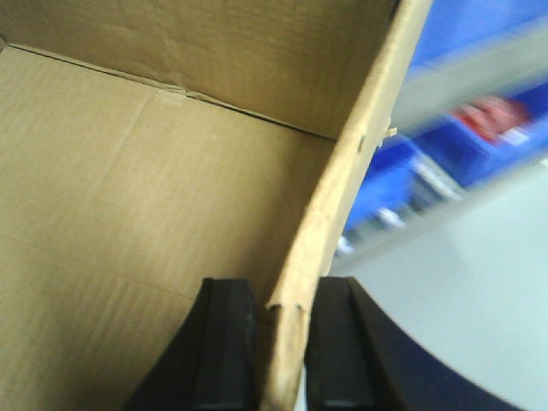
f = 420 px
**What's the camera's distance to the spot at (223, 81)?**
30.9 centimeters

**Compare the depth of the spot at (178, 297) and the spot at (296, 293). Which is farther?**
The spot at (178, 297)

**Pick the nearer of the spot at (119, 196) and the spot at (203, 342).**
The spot at (203, 342)

**What's the camera depth reading for the spot at (325, 136)?**
31.5 centimeters

**how far apart the spot at (178, 297) and the spot at (203, 342)**
20.0 centimeters

